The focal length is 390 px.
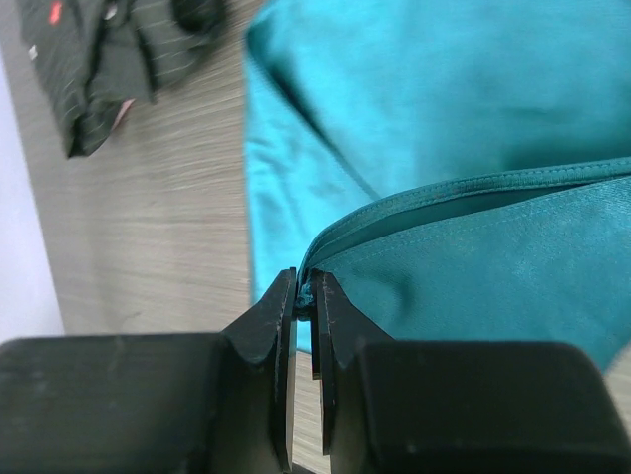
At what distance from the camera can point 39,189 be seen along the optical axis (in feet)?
1.936

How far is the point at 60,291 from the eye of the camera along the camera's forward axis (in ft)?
2.050

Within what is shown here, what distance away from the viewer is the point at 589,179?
0.148 meters

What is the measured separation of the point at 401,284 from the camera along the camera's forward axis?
0.550 feet

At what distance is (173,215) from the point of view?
1.288ft

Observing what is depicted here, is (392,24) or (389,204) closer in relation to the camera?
(389,204)

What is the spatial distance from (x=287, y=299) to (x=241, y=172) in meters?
0.230

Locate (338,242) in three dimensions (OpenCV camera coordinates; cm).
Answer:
(0.9, 0.2, 15.6)

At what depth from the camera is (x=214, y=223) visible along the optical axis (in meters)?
0.357

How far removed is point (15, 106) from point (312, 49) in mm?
557

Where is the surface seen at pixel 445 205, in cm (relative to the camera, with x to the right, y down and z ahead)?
(5.2, -1.3, 15.5)

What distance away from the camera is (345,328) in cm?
8.9

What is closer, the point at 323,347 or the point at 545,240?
the point at 323,347

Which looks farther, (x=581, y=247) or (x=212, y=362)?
(x=581, y=247)

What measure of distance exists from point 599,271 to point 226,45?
0.288 metres

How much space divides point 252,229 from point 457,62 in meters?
0.196

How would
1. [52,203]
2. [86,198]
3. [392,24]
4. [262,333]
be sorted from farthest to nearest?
[52,203] → [86,198] → [392,24] → [262,333]

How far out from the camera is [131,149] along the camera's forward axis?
415mm

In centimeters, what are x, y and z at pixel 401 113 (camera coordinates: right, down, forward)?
(5.1, -7.4, 23.2)

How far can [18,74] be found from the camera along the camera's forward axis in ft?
1.796

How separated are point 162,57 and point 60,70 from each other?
159 mm

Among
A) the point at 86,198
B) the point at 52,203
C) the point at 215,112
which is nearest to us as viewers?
the point at 215,112

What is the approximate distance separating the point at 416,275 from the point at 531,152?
94mm
